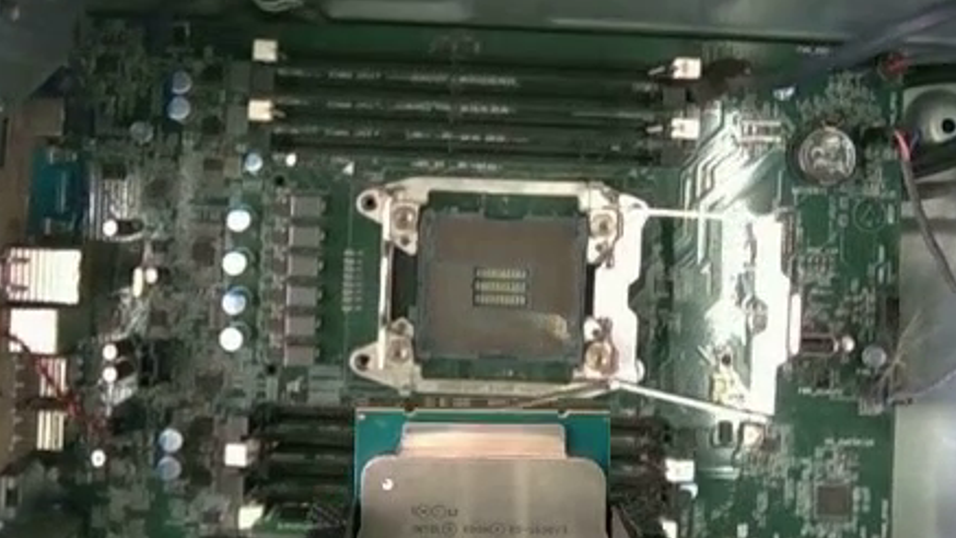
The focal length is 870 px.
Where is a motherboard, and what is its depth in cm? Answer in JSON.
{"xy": [324, 219], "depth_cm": 30.4}
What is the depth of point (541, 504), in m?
0.143
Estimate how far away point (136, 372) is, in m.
0.302
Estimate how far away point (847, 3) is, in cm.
25.1
